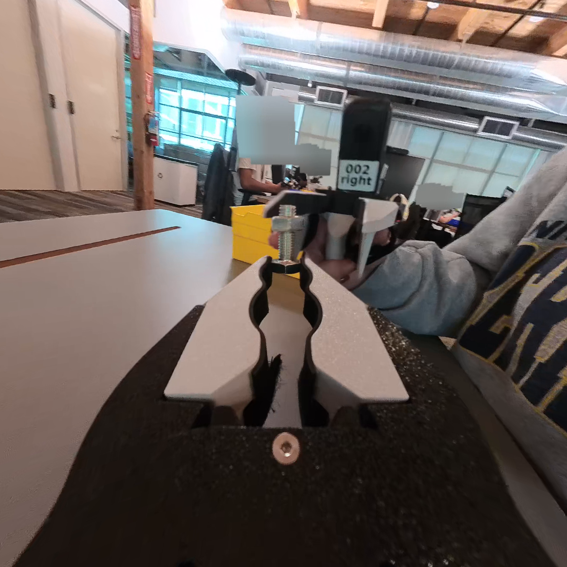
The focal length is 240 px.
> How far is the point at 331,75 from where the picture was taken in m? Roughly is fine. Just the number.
4.4
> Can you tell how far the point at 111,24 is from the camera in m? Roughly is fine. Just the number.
3.6
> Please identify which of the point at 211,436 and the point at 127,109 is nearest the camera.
point at 211,436
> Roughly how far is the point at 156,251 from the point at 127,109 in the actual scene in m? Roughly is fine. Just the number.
5.6
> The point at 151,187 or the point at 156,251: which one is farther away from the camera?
point at 151,187
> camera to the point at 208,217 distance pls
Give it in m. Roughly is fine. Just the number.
2.0
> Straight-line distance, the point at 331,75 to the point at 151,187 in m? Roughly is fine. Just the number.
3.8
